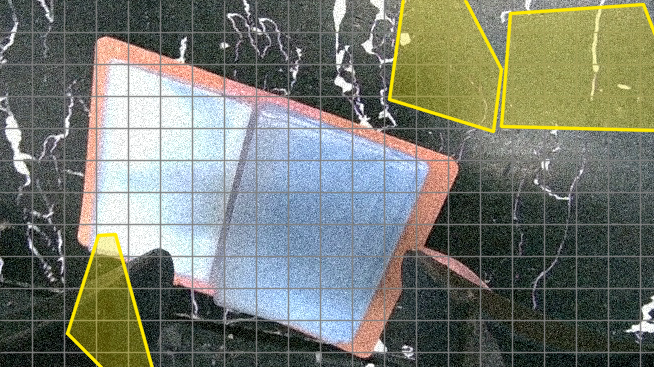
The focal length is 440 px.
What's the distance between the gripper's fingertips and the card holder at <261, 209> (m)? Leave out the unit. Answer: 0.047
